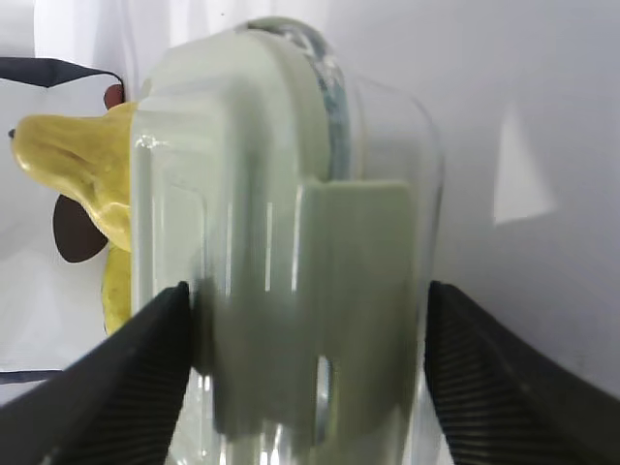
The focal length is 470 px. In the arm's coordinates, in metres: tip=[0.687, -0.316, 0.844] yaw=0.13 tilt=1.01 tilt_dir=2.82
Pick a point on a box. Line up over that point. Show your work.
Box: pixel (290, 261)
Spot straight below the gripper: (307, 314)
Error right in the image ≈ 0.026 m, ignoring height (the point only appears left of the landing spot because of the viewpoint)
Error up in the image ≈ 0.018 m
Image right, in the arm's axes = (cos(yaw), sin(yaw)) = (cos(0.13), sin(0.13)) = (0.992, 0.130)
Image up, in the arm's axes = (-sin(yaw), cos(yaw)) = (-0.130, 0.992)
Move = error right × image right + error up × image up = 0.026 × (0.992, 0.130) + 0.018 × (-0.130, 0.992) = (0.023, 0.021) m
New position = tip + move = (0.687, -0.316) + (0.023, 0.021) = (0.710, -0.295) m
Length of the move = √(0.023² + 0.021²) = 0.031 m
Lined up before the move (within 0.02 m)? 0.031 ≥ 0.02, so no
